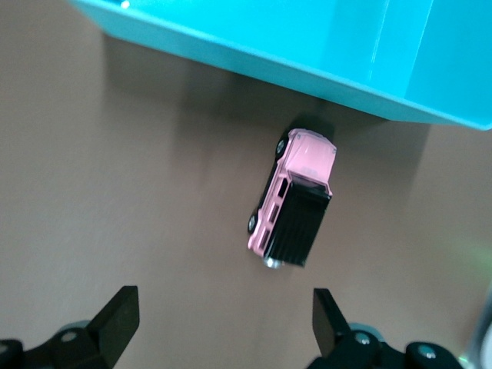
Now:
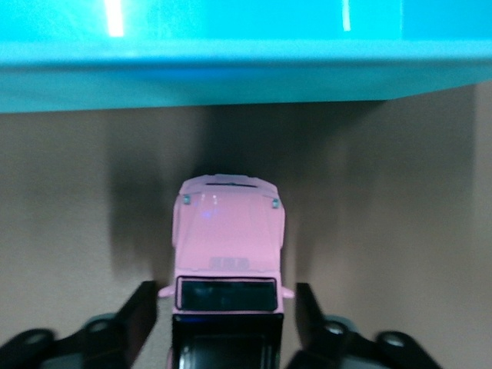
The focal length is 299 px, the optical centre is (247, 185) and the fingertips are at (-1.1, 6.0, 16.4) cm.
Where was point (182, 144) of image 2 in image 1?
[293, 110]
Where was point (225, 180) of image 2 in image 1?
[314, 133]
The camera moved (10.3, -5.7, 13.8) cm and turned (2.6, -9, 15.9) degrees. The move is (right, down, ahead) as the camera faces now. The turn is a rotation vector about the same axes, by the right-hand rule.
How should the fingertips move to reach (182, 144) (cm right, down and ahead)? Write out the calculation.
Same point in image 1: (293, 110)
Lens distortion: small
Corrected for the turn = (293, 110) rotated by (-2.6, 9, -15.9) degrees = (320, 106)
Shift in x = 320 - 182 = 138 px
Pixels from centre = 320 - 247 = 73 px
Depth = (focal length · move right - pixels from centre · move ahead) / shift = (299 · 10.3 - 73 · 13.8) / 138 = (3079.7 - 1007.4) / 138 = 2072.3 / 138 = 15.0 cm
Right of the camera = (x - centre x) · depth / focal length = (182 - 247) · 15.0 / 299 = -3.3 cm
Down from the camera = (y - centre y) · depth / focal length = (144 - 185) · 15.0 / 299 = -2.1 cm
From the fingertips = (right, down, depth) - fingertips = (-3.3, -2.1, 15.0) - (-1.1, 6.0, 16.4) = (-2.2, -8.1, -1.4) cm
Between the fingers? no
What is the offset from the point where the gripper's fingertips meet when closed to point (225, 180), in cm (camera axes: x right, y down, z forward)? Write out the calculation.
Same point in image 1: (314, 133)
Lens distortion: small
Corrected for the turn = (314, 133) rotated by (-2.6, 9, -15.9) degrees = (348, 121)
Shift in x = 348 - 225 = 123 px
Pixels from centre = 348 - 247 = 101 px
Depth = (focal length · move right - pixels from centre · move ahead) / shift = (299 · 10.3 - 101 · 13.8) / 123 = (3079.7 - 1393.8) / 123 = 1685.9 / 123 = 13.7 cm
Right of the camera = (x - centre x) · depth / focal length = (225 - 247) · 13.7 / 299 = -1.0 cm
Down from the camera = (y - centre y) · depth / focal length = (180 - 185) · 13.7 / 299 = -0.2 cm
From the fingertips = (right, down, depth) - fingertips = (-1.0, -0.2, 13.7) - (-1.1, 6.0, 16.4) = (0.1, -6.2, -2.7) cm
Between the fingers? no
